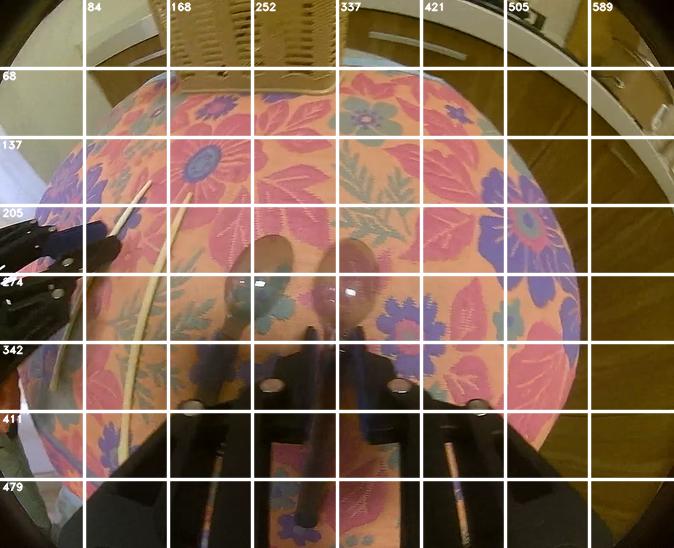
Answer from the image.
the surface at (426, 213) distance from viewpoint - 155 mm
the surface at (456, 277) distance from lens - 141 mm
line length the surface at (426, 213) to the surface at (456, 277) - 45 mm
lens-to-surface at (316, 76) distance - 177 mm
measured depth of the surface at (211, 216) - 147 mm
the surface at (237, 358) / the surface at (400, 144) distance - 181 mm
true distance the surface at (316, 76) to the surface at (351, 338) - 212 mm
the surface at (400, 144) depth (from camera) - 174 mm
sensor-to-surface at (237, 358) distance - 122 mm
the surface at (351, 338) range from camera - 120 mm
